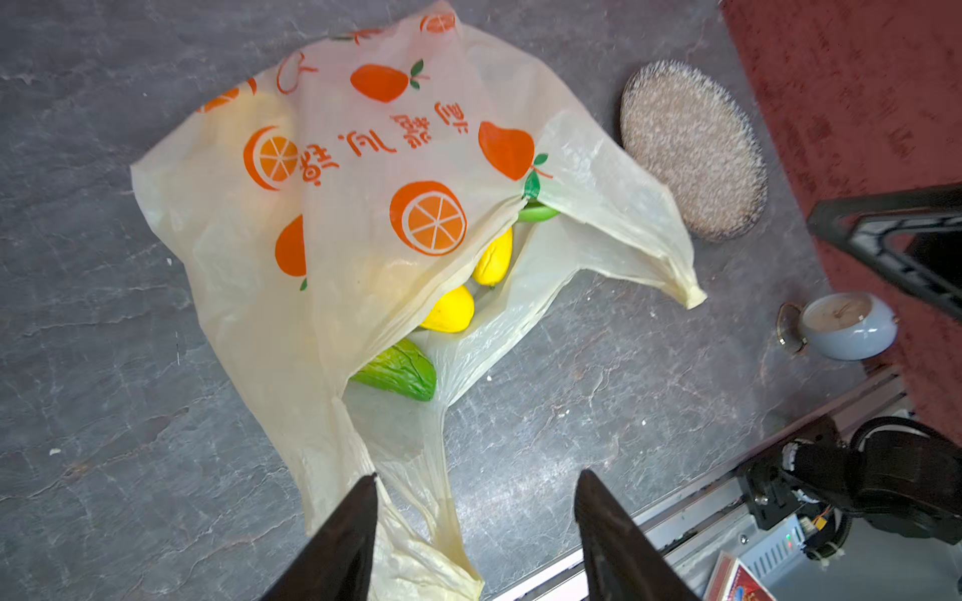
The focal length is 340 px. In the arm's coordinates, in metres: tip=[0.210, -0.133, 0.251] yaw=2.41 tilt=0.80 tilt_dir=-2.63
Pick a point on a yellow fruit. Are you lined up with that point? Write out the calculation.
Yellow fruit: at (449, 318)
Where the gripper would land if lowered vertically: (400, 431)
Offset right in the picture: about 0.035 m
Offset up in the picture: about 0.088 m
Picture right, in the arm's axes = (cos(yaw), sin(yaw)) = (cos(2.41), sin(2.41)) = (-0.744, 0.668)
Picture up, in the arm's axes = (-sin(yaw), cos(yaw)) = (-0.668, -0.744)
Move = offset right * picture right + offset up * picture up = 0.035 * (-0.744, 0.668) + 0.088 * (-0.668, -0.744) = (-0.085, -0.042) m
Goal = tip + move = (0.210, -0.133) + (-0.085, -0.042) = (0.125, -0.175) m
Length of the move = sqrt((-0.085)^2 + (-0.042)^2) = 0.095 m
Lined up (within 0.02 m)? 0.095 >= 0.02, so no
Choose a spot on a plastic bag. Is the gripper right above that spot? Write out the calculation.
Plastic bag: at (392, 126)
Where the gripper would land if lowered vertically: (400, 431)
Offset right in the picture: about -0.026 m
Offset up in the picture: about 0.201 m
Picture right, in the arm's axes = (cos(yaw), sin(yaw)) = (cos(2.41), sin(2.41)) = (-0.744, 0.668)
Picture up, in the arm's axes = (-sin(yaw), cos(yaw)) = (-0.668, -0.744)
Move = offset right * picture right + offset up * picture up = -0.026 * (-0.744, 0.668) + 0.201 * (-0.668, -0.744) = (-0.115, -0.167) m
Goal = tip + move = (0.210, -0.133) + (-0.115, -0.167) = (0.095, -0.300) m
Length of the move = sqrt((-0.115)^2 + (-0.167)^2) = 0.203 m
Lined up (within 0.02 m)? 0.203 >= 0.02, so no
